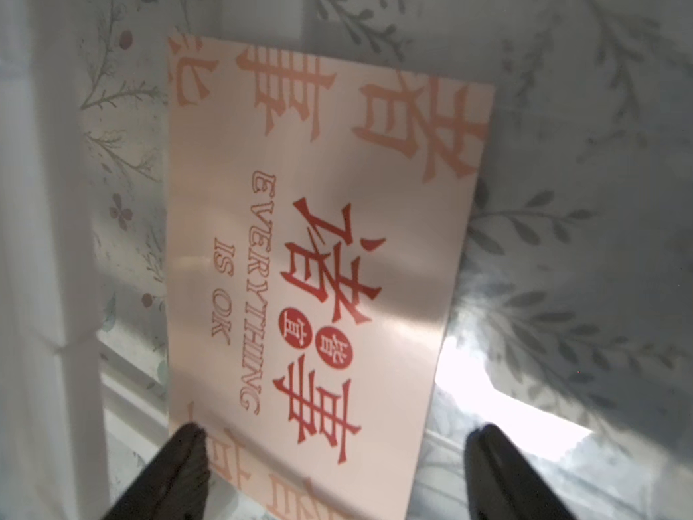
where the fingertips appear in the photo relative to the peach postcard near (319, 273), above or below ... below
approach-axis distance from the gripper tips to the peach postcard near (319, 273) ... 0.044 m
